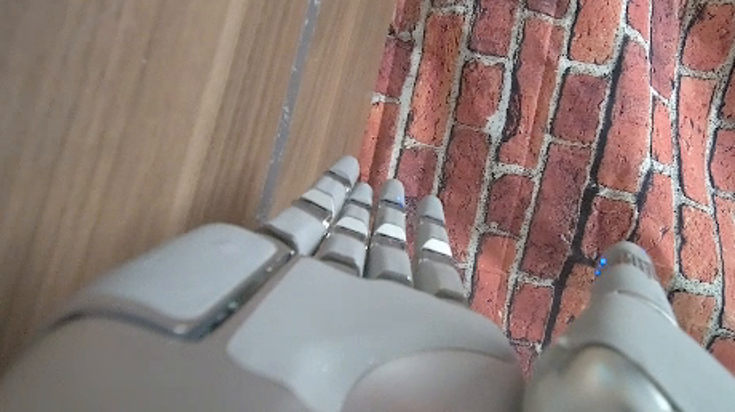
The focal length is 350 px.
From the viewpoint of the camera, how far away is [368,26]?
40.1 centimetres

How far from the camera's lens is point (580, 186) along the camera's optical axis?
45.2cm

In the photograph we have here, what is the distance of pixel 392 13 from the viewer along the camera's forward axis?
1.736ft

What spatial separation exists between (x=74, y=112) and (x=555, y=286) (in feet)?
1.808

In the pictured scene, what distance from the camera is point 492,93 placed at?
1.584ft

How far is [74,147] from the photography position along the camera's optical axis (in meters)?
0.115

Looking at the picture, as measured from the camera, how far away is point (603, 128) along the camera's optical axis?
436 millimetres

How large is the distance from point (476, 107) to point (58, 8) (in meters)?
0.465

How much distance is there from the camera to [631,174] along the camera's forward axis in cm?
42.9

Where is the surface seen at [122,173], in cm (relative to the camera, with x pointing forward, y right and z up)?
(13.2, -7.9, 1.0)

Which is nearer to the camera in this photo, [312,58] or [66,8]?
[66,8]

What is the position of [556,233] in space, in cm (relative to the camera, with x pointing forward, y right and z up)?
(47.6, 27.5, -3.8)

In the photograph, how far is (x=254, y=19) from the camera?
18.5cm

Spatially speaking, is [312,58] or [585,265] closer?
[312,58]

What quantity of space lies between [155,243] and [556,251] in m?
0.489

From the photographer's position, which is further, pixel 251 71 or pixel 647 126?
pixel 647 126

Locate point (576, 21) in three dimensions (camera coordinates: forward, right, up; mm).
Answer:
(444, 287, 235)

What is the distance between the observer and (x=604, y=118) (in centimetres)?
43.5

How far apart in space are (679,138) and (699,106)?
6.3 centimetres

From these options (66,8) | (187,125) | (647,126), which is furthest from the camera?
(647,126)

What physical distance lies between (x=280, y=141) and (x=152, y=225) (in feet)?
0.357

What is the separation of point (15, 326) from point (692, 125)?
695 mm

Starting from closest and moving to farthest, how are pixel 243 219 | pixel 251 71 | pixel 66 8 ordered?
pixel 66 8 < pixel 251 71 < pixel 243 219
